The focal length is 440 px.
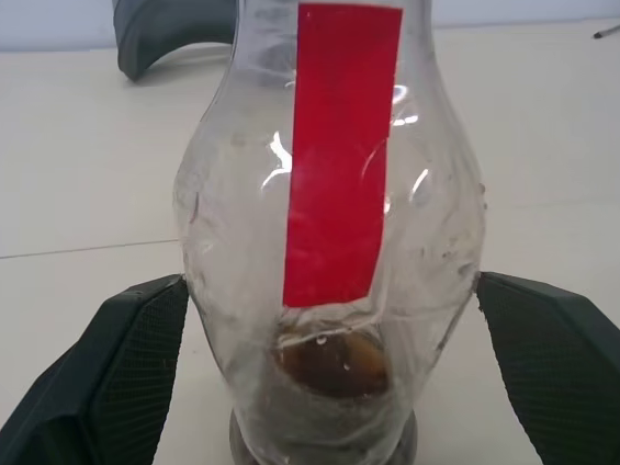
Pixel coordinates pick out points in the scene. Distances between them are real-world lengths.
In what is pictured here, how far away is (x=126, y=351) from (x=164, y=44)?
1.221 ft

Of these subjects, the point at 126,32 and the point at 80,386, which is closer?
the point at 80,386

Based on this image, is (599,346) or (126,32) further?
(126,32)

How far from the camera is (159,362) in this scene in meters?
0.08

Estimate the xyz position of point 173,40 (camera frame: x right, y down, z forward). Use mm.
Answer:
(-120, -171, 384)

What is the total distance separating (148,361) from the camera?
75 millimetres

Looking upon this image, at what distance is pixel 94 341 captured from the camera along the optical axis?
65mm

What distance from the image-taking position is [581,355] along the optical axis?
2.67 inches

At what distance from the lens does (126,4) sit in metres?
0.38

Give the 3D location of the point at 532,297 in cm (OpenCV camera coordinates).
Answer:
(4.1, 1.2, 8.0)

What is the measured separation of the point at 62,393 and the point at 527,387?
0.08 metres

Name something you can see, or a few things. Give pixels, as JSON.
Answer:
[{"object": "clear bottle", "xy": [334, 267]}]

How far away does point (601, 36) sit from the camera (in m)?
0.51

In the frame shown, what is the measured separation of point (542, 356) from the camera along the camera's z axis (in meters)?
0.08

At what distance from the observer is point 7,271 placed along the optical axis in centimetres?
19.5
